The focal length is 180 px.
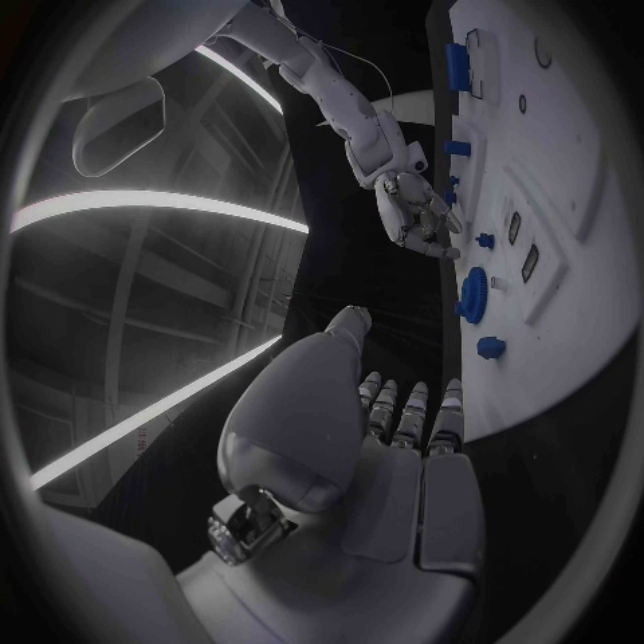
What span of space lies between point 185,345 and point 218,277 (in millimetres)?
817

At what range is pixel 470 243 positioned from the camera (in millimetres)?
180

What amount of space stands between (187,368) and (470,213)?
2.725m

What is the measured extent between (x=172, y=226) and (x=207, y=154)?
0.953 meters

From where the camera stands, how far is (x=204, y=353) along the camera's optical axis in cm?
213.0

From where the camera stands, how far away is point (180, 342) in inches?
73.92

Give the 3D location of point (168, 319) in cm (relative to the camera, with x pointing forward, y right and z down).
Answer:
(166.3, -178.5, -2.5)

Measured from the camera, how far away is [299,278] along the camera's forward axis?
1.443 meters

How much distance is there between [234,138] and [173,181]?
1036 mm

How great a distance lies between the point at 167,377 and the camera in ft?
5.843

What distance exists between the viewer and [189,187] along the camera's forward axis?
1.712 m

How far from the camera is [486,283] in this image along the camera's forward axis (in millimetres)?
137

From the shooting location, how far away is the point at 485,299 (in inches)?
5.38

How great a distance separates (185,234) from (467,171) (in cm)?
247.8

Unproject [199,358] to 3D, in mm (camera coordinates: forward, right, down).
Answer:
(2090, -1652, 383)

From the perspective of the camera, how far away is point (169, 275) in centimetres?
149.1

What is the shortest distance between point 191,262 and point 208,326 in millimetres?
681

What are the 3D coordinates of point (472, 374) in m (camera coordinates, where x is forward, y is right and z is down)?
(0.151, 0.153, 0.043)
